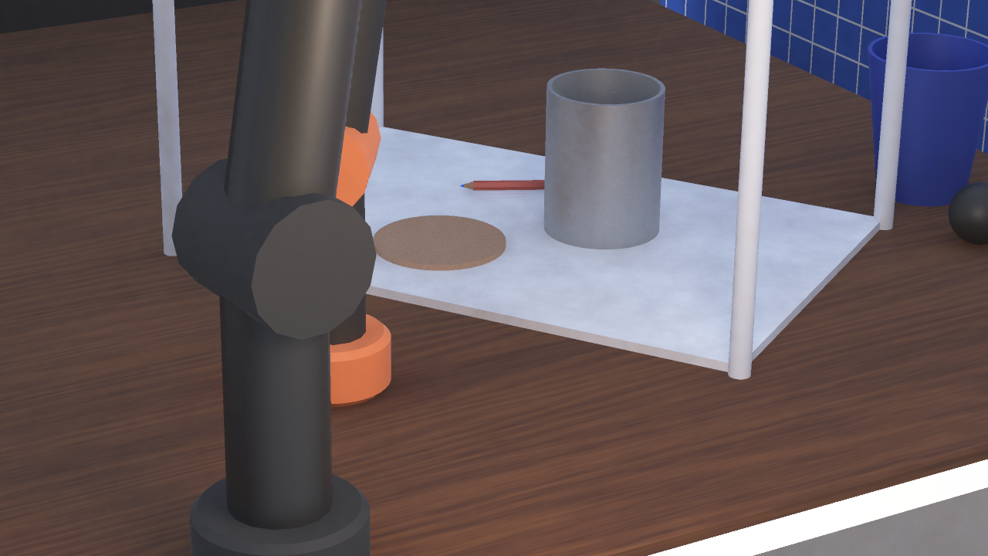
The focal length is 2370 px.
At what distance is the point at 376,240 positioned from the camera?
160.0cm

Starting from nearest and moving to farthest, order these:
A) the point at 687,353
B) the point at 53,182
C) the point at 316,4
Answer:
the point at 316,4, the point at 687,353, the point at 53,182

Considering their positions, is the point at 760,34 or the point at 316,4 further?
the point at 760,34

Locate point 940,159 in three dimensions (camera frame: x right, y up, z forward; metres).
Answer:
(0.317, 0.084, 1.681)

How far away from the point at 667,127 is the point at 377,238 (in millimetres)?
341

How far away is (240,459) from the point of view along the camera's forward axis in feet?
3.844

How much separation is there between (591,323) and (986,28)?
0.661m

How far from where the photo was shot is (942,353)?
146.8 cm

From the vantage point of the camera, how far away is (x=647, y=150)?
1.585m

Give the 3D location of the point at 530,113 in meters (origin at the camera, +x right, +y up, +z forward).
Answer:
(0.029, 0.130, 1.877)

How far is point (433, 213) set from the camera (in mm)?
1658

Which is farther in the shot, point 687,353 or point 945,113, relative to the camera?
point 945,113

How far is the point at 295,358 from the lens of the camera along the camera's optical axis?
3.759ft

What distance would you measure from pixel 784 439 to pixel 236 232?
39.2cm

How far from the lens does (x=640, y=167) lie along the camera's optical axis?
1.585m

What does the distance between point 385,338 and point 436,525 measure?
0.566ft

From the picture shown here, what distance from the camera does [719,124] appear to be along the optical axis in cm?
185.9
